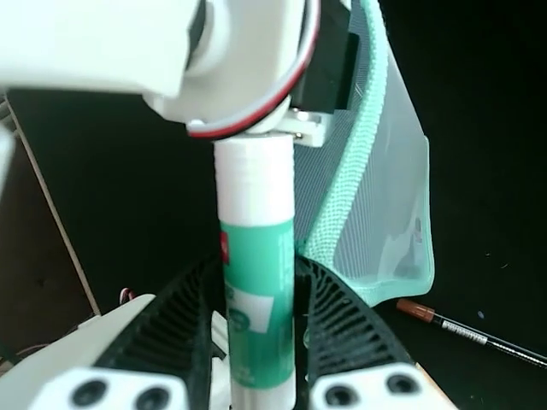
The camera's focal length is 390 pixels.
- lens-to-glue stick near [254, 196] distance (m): 0.103
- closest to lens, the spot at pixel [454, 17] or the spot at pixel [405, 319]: spot at pixel [405, 319]
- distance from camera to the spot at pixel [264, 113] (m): 0.095
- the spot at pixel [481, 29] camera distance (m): 0.367
